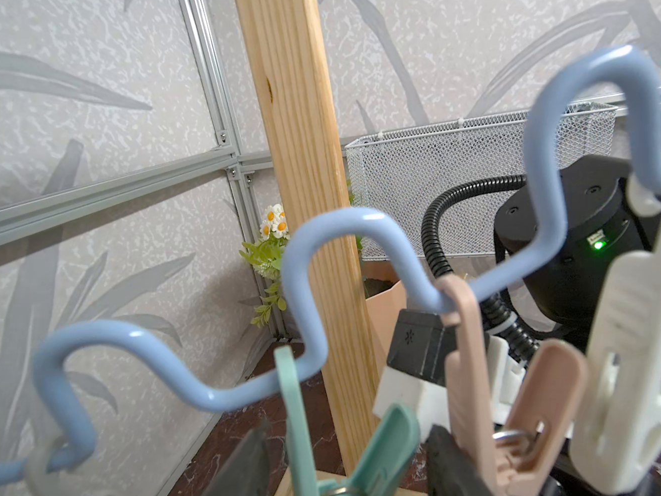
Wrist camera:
**Question:** Where along the depth axis is the spot at x=514, y=424, counting from the camera, in millimeters? Leave out the unit.
**Answer:** 95

**Question:** Next: depth of the spot at x=2, y=366 minus depth of the spot at x=338, y=283. [millimeters] Leave out the unit.
**Answer:** 101

**Question:** Is the spot at x=151, y=307 farther from the camera than the spot at x=196, y=143, or is it the other way around?
**Answer:** spot at x=196, y=143

**Question:** From this vantage point, how far off is the spot at x=392, y=358, in millimeters? Leave out the unit.
**Answer:** 143

**Question:** How far does the spot at x=94, y=50 lie from the point of view of this shot, in millimeters? Leave out the unit.
**Answer:** 456

**Question:** If you measured straight from the spot at x=151, y=307 to the spot at x=338, y=283 with a ruler, what would you get, in millimeters? Leave out the unit.
**Answer:** 387

